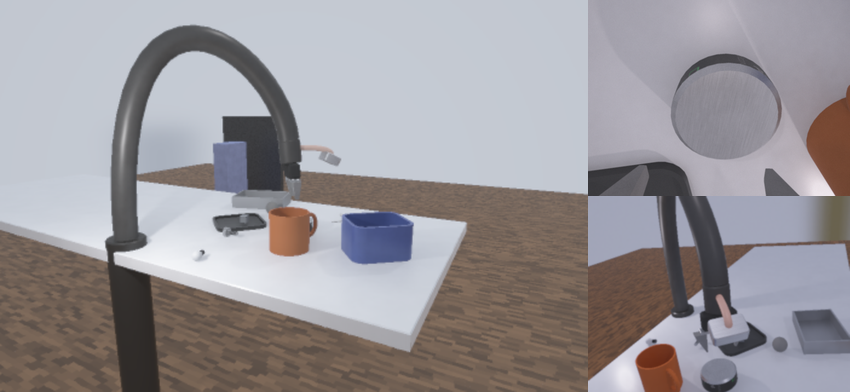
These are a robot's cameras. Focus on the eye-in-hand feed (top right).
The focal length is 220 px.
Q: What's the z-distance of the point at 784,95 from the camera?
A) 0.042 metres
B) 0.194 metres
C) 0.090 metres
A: B)
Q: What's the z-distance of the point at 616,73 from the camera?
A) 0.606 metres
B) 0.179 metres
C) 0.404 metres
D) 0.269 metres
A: B)
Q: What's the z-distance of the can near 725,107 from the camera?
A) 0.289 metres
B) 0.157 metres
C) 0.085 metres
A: B)
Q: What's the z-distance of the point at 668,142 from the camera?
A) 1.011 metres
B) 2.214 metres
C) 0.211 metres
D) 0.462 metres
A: C)
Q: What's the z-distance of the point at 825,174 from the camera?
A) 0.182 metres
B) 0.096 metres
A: A)
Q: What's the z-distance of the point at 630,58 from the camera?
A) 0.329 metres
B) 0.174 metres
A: B)
